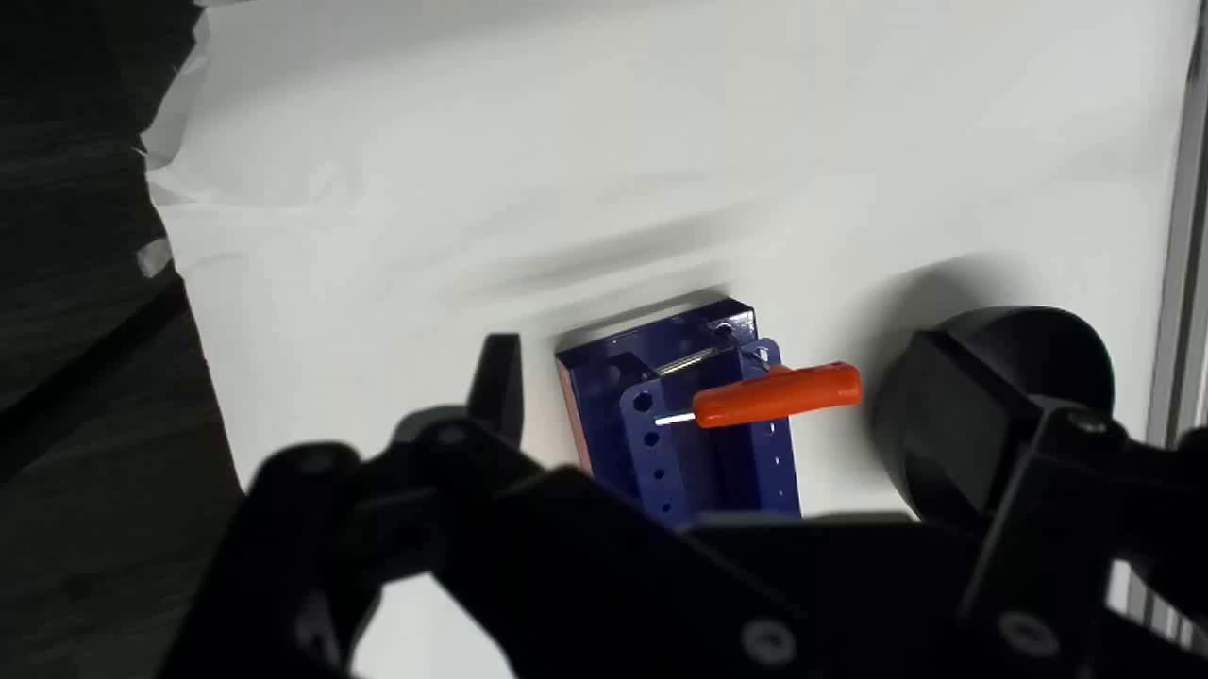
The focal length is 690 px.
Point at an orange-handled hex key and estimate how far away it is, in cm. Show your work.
Pixel: (761, 399)
Edges: (692, 407), (858, 377)
Apparent span = sqrt((858 - 692)^2 + (407 - 377)^2) = 169 px
True span: about 9.1 cm
Depth = focal length * true span / apparent span = 690 * 9.1 / 169 = 37.2 cm
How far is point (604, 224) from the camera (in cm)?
39.6
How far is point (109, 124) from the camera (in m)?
1.01
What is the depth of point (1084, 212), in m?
0.49
